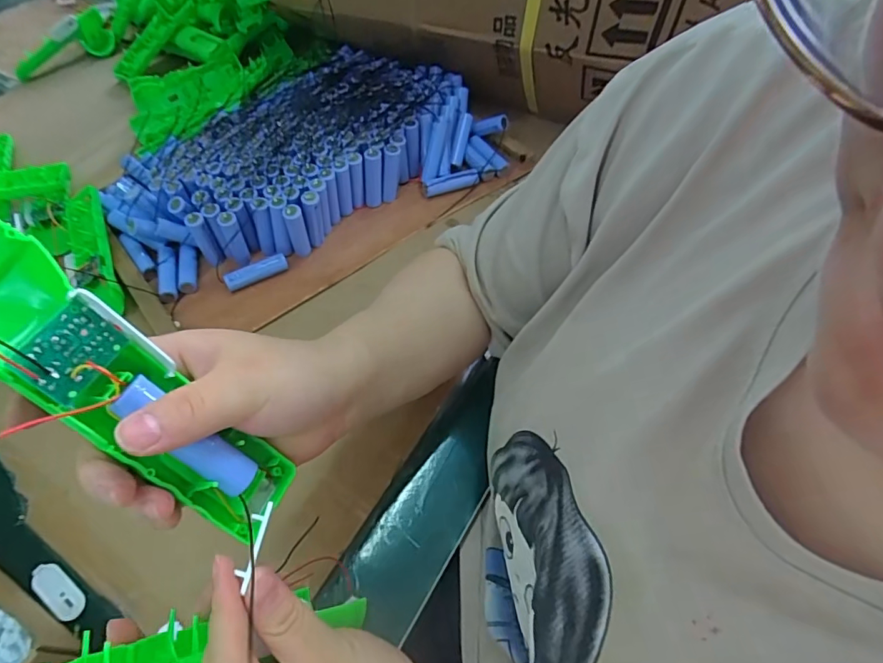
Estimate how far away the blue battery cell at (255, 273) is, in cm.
50.3
